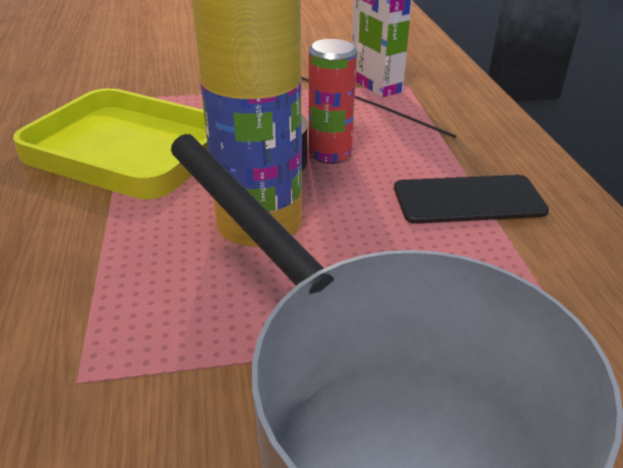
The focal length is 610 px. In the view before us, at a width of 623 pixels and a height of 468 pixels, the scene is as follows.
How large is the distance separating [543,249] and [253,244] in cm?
28.8

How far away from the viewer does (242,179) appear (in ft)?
1.823

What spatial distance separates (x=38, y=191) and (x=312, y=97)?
1.033 ft

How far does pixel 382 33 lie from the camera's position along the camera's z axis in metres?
0.828

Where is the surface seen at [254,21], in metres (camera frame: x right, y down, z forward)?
(-0.043, -0.162, 0.470)

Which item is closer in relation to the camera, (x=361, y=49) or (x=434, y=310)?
(x=434, y=310)

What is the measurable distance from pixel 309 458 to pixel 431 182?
365 millimetres

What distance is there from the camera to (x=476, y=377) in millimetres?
458

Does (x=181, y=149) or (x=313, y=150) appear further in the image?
(x=313, y=150)

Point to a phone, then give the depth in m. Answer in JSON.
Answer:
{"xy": [468, 199], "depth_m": 0.655}

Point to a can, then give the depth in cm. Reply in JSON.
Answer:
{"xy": [331, 99], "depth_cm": 67.4}

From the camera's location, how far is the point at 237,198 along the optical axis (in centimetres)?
43.8

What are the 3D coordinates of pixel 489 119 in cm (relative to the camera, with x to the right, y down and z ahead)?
(24.3, -15.7, 82.8)

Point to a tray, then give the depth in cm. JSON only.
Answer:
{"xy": [113, 141], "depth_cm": 75.8}

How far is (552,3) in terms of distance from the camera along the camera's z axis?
2186mm

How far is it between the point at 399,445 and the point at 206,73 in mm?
327

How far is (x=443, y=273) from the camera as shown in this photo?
0.420 meters

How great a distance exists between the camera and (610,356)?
1.609ft

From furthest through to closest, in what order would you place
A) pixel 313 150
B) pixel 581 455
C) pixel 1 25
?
pixel 1 25
pixel 313 150
pixel 581 455

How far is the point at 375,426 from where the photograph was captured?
43.4 cm
